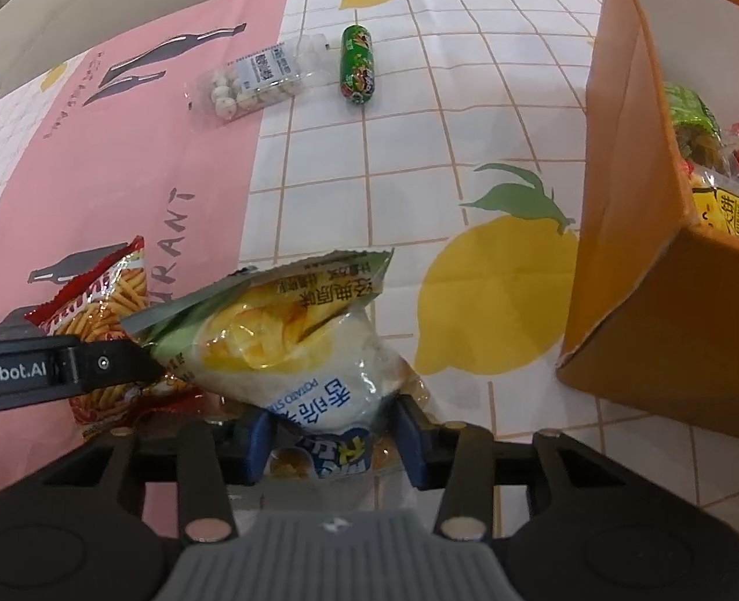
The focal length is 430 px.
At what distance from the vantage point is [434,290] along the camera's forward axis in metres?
0.20

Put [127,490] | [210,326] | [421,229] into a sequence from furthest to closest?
[421,229] > [210,326] > [127,490]

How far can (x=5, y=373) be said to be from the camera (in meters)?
0.08

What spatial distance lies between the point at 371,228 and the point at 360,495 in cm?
12.8

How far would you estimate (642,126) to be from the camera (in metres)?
0.10

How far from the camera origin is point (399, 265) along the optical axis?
8.15 inches

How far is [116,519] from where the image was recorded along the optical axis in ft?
0.17

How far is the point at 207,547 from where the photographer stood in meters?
0.05

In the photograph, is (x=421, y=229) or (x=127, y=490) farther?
(x=421, y=229)

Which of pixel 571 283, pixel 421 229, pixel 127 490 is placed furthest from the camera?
pixel 421 229

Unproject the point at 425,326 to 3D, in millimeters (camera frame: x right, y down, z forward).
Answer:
(25, 12, 192)

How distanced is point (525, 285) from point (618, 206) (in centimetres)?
7.1

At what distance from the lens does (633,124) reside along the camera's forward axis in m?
0.12

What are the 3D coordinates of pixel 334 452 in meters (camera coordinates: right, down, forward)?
(-0.010, 0.046, 0.127)

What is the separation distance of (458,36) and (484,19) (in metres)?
0.04

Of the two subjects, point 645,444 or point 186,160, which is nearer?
point 645,444

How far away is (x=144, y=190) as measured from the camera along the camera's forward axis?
10.26 inches

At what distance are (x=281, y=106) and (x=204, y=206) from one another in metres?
0.09

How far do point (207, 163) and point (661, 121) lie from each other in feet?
0.84

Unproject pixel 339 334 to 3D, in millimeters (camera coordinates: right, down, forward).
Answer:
(-9, 10, 128)

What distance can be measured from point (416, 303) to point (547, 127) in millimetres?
143

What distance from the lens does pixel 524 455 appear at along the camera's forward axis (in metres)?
0.09

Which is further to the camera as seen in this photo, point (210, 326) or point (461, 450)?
point (210, 326)
